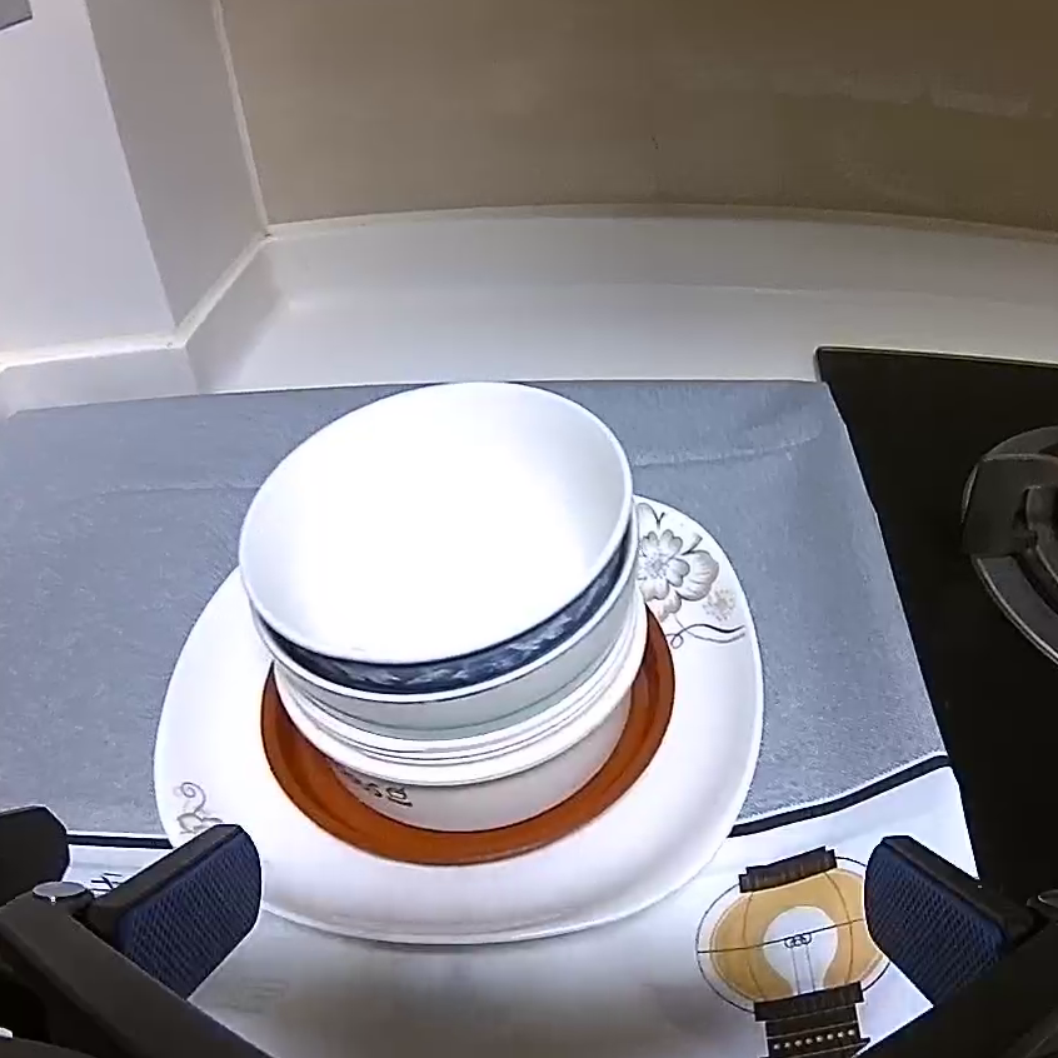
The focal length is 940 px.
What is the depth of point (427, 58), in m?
0.51
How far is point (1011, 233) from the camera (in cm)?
53.7
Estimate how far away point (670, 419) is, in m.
0.48
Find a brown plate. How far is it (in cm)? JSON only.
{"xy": [604, 787], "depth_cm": 30.2}
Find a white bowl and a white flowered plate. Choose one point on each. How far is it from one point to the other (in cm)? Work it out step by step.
White bowl: pixel (437, 522), depth ~ 29.1 cm
White flowered plate: pixel (624, 861), depth ~ 28.1 cm
Offset across the image ~ 12.0 cm
Depth offset = 29.1 - 28.1 = 1.0 cm
Distance = sqrt(offset across the image**2 + depth offset**2) = sqrt(12.0**2 + 1.0**2) = 12.0 cm
